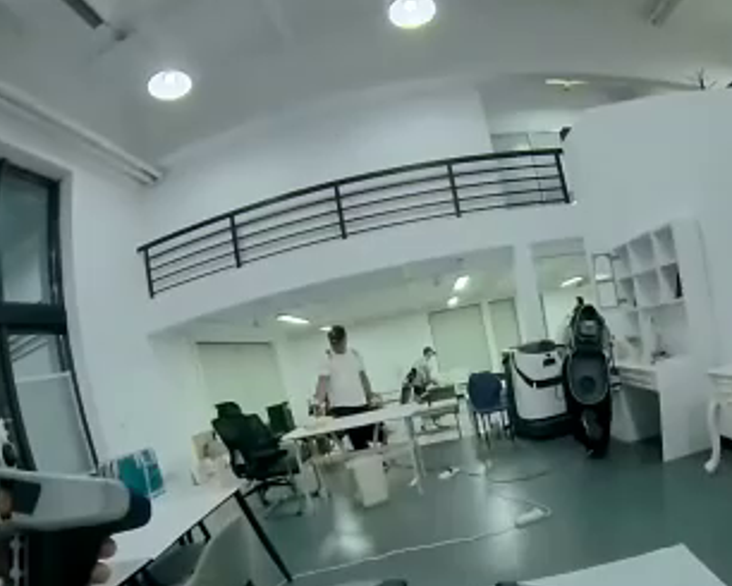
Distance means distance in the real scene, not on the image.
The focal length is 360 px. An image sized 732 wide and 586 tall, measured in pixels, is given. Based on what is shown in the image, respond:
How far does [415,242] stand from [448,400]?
6.515ft

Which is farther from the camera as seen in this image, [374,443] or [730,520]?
[374,443]

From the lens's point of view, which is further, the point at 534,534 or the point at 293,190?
the point at 293,190

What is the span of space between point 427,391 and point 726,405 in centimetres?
321.7

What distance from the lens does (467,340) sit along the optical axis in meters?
4.789

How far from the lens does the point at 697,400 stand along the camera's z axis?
1899 mm

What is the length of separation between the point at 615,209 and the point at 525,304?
5.061 feet

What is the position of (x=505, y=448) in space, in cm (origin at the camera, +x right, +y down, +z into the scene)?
(140.2, 154.9, 324.8)

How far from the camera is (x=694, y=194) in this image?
2075 millimetres

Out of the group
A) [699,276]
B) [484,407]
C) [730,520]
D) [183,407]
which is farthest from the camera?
[183,407]

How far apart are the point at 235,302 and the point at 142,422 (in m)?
1.924

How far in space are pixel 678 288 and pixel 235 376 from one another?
5347 mm

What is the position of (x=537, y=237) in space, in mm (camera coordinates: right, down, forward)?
(2014, -755, 4198)

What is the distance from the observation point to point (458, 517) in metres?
2.125

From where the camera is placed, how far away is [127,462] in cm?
320.7

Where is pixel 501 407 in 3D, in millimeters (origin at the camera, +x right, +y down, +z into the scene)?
(1476, 1229, 3661)

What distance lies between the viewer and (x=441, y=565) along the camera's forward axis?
1608mm

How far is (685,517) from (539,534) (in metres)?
0.877

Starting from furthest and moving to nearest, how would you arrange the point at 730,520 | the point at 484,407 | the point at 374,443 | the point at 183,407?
the point at 183,407
the point at 484,407
the point at 374,443
the point at 730,520

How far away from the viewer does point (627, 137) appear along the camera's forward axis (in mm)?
2811

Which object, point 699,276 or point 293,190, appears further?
point 293,190

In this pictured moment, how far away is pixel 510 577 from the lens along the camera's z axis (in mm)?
1310

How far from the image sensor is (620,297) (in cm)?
297.9
